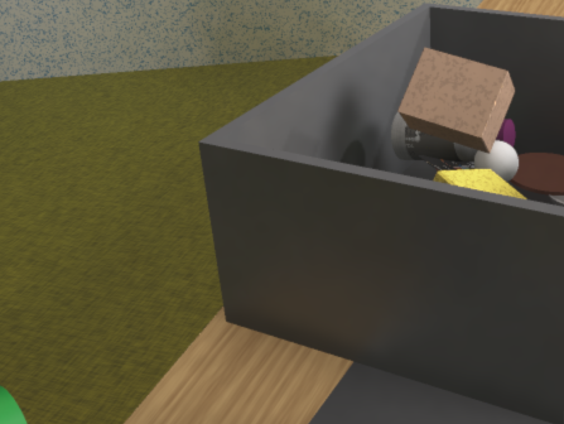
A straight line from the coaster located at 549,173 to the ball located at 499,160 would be 5.7 inches long.
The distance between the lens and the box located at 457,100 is 30.0 inches.
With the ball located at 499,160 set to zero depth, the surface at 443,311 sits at -5.4 inches.
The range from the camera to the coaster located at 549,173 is 35.5 inches.
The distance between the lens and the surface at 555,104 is 37.1 inches.
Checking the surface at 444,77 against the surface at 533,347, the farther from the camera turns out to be the surface at 444,77.
